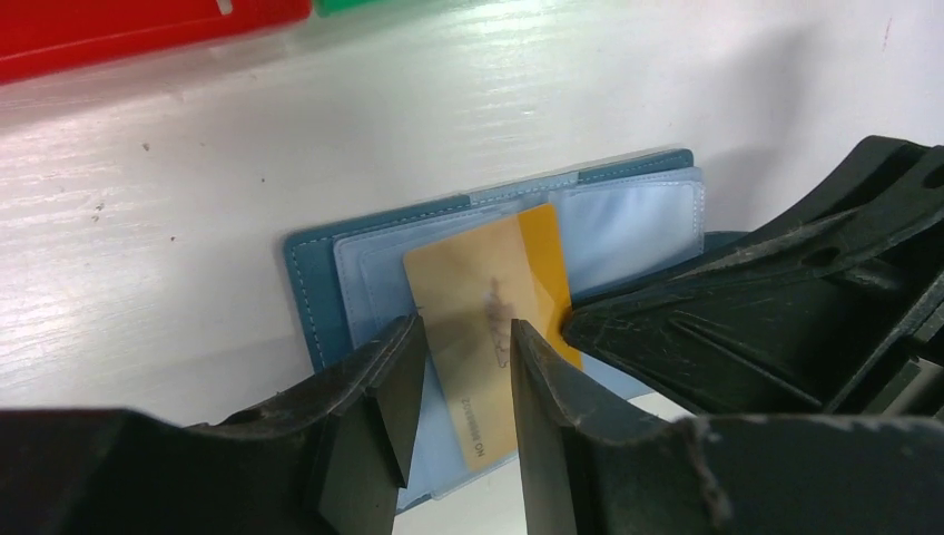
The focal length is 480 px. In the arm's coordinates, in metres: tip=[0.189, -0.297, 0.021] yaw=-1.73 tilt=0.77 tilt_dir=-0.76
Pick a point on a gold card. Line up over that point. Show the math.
Gold card: pixel (487, 275)
Where the gripper would land: (449, 316)
Error right in the image ≈ 0.013 m
Error up in the image ≈ 0.012 m
Image right, in the arm's axes = (cos(yaw), sin(yaw)) = (cos(-1.73), sin(-1.73)) = (-0.159, -0.987)
Image up, in the arm's axes = (-sin(yaw), cos(yaw)) = (0.987, -0.159)
Move = error right * image right + error up * image up = 0.013 * (-0.159, -0.987) + 0.012 * (0.987, -0.159) = (0.010, -0.015) m
New position = tip + move = (0.189, -0.297) + (0.010, -0.015) = (0.199, -0.312) m
Length of the move = sqrt(0.010^2 + (-0.015)^2) = 0.018 m
Lined up before the move (within 0.02 m)? 0.018 < 0.02, so yes
